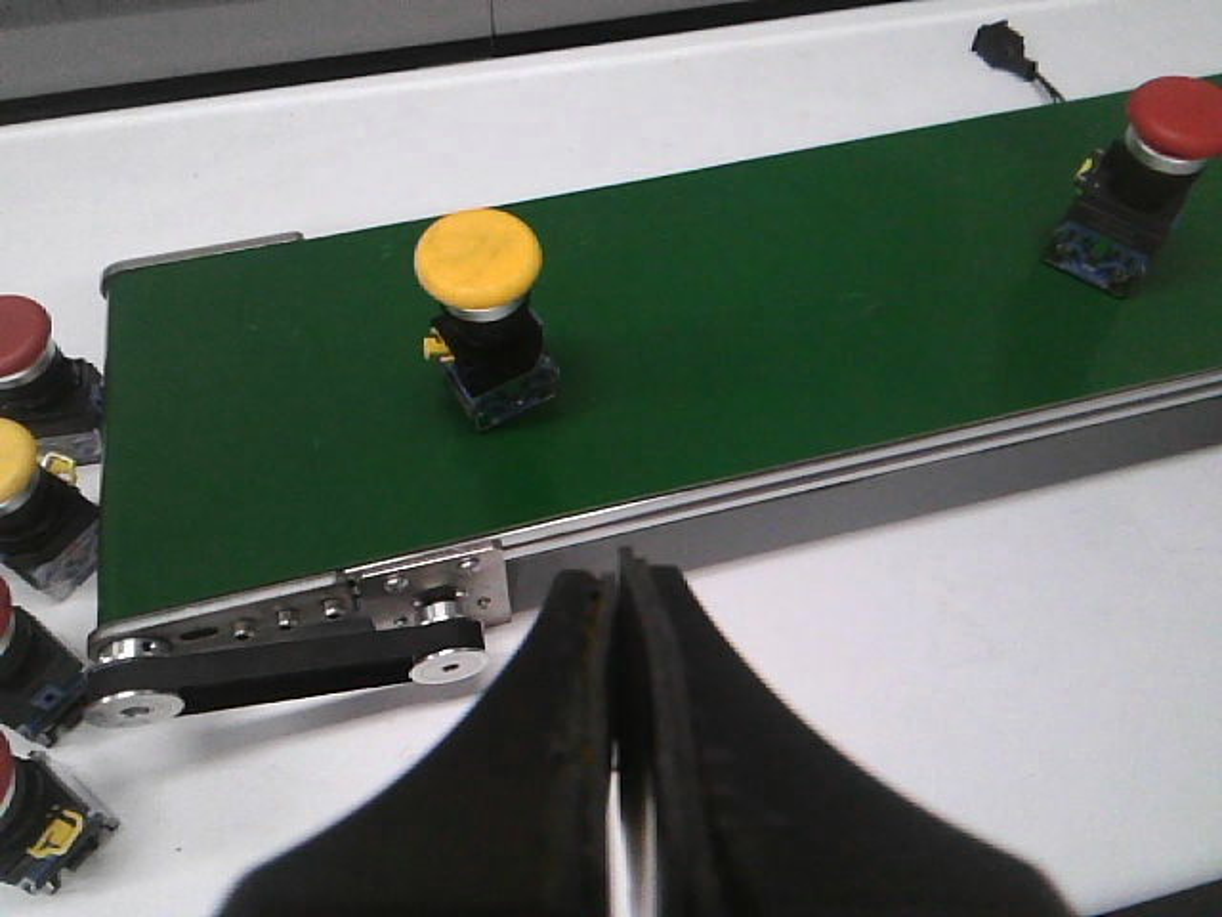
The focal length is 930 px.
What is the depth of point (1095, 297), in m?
0.37
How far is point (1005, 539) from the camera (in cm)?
39.1
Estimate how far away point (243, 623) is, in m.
0.30
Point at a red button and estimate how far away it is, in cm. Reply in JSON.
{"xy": [1173, 109], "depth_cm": 32.8}
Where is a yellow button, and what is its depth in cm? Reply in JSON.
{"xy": [478, 256], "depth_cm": 27.9}
